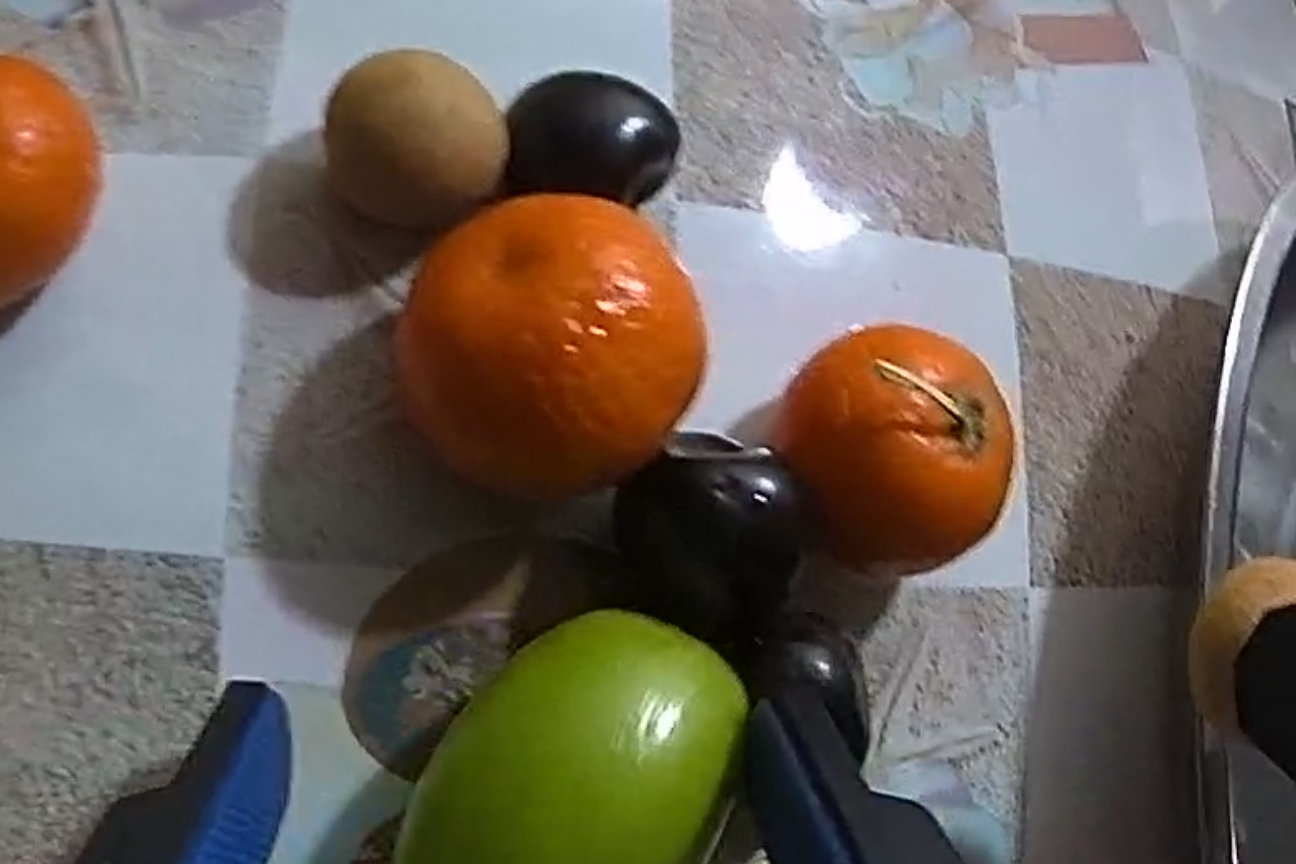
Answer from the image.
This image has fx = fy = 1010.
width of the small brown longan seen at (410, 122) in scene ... 2.6 cm.
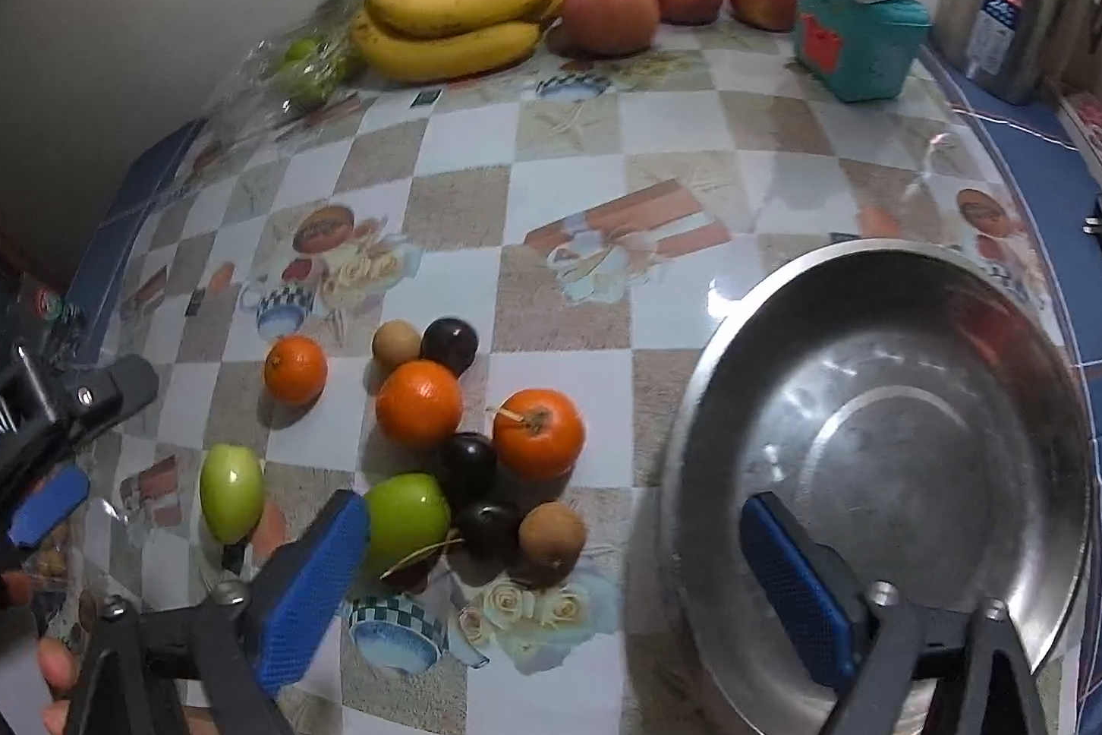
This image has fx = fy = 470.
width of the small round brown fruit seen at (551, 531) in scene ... 2.5 cm.
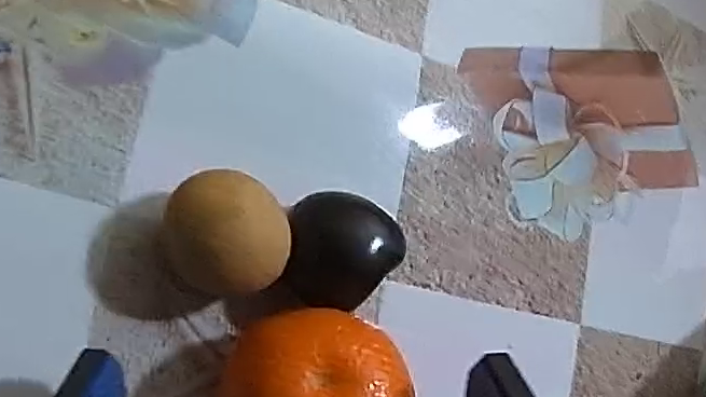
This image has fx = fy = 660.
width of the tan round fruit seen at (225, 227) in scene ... 2.5 cm.
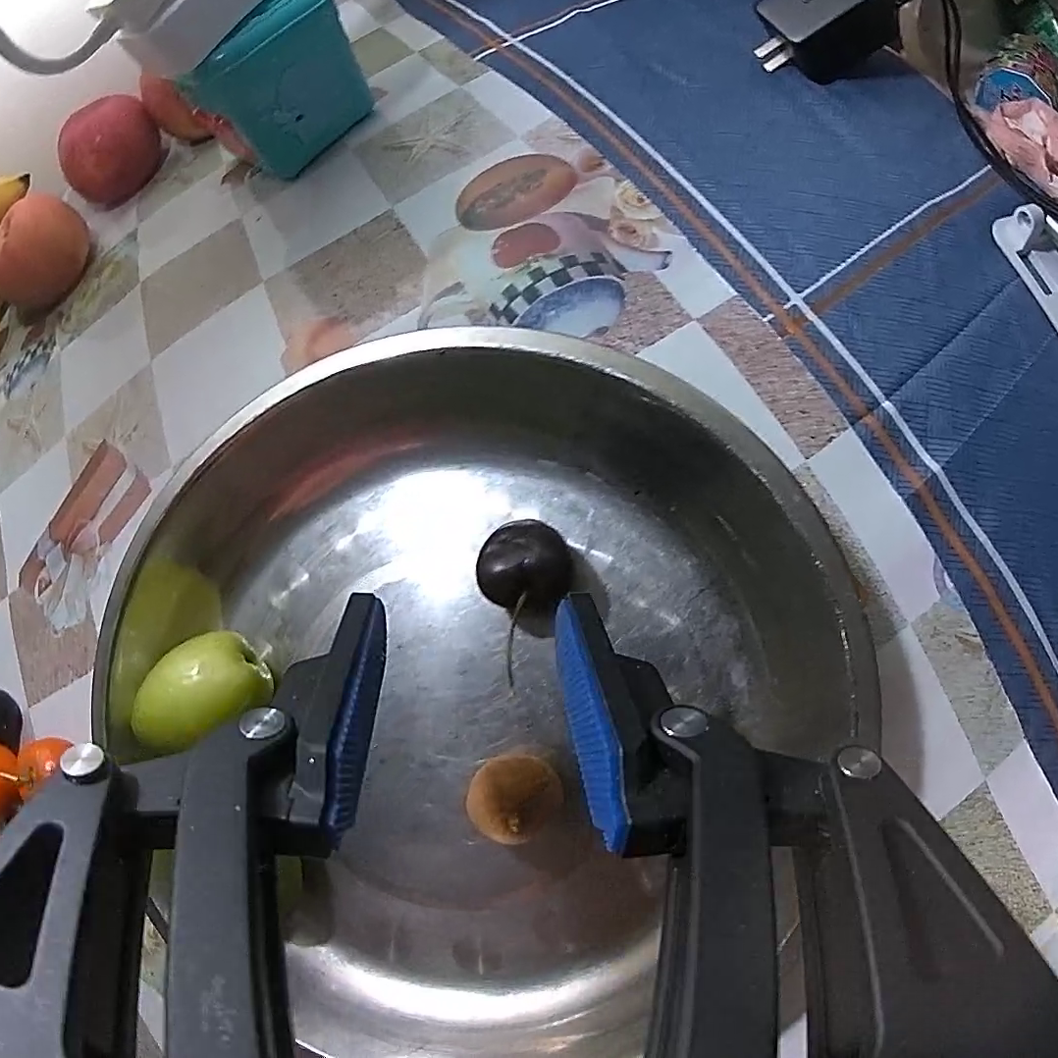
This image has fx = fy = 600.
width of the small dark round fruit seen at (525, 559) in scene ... 2.6 cm.
